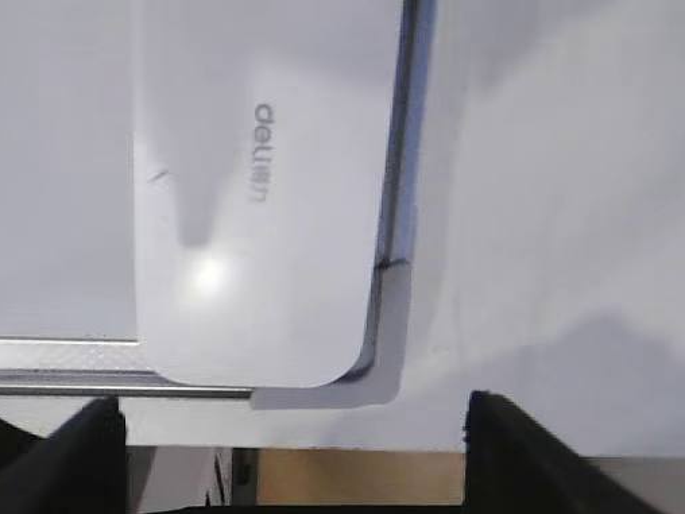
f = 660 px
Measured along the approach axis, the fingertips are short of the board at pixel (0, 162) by 9.3 cm.
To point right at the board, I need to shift 8.2 cm to the left and 3.0 cm up.
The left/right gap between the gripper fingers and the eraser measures 0.8 cm to the left.
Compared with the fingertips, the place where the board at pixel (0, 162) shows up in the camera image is higher.
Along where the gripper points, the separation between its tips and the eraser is 5.7 cm.
